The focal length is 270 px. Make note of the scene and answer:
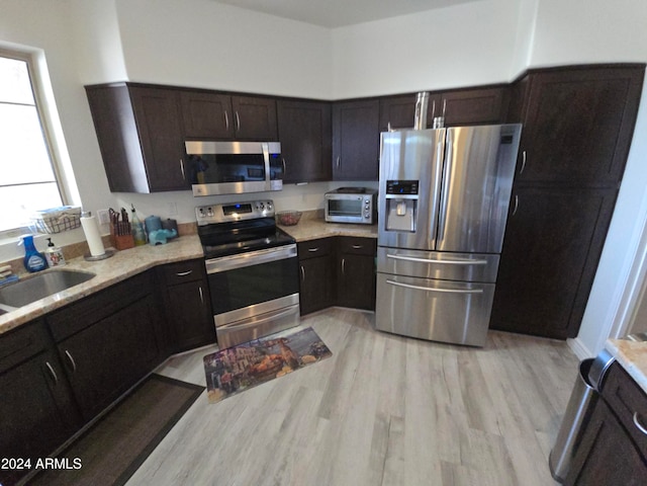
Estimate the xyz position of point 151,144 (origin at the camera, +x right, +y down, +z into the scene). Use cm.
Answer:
(-132, -76, 208)

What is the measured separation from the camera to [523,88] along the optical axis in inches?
80.1

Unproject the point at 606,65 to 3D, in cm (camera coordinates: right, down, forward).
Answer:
(188, -118, 180)

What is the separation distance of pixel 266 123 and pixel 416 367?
2449 millimetres

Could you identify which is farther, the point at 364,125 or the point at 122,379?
the point at 364,125

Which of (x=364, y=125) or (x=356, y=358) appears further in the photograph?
(x=364, y=125)

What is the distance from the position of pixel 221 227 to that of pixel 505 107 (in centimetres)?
276

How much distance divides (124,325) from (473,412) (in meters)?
2.37

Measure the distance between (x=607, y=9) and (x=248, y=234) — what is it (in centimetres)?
303

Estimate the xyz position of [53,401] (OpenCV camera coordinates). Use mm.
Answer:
(-1455, 851, 1458)

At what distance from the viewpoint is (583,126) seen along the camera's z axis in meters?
1.92

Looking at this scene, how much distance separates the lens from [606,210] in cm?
201

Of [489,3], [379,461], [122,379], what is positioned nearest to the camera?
[379,461]

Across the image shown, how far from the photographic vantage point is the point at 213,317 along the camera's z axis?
7.57 feet

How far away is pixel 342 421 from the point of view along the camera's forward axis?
5.65ft

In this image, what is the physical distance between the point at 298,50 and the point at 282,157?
994 mm

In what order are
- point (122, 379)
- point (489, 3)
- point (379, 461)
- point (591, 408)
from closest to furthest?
point (591, 408)
point (379, 461)
point (122, 379)
point (489, 3)

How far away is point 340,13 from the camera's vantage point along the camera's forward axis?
2.37 m

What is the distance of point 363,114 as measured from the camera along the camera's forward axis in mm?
2697

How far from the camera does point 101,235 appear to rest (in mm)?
2230

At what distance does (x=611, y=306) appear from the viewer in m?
1.95

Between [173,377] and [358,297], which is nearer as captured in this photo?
[173,377]

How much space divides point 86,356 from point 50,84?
1.87 m
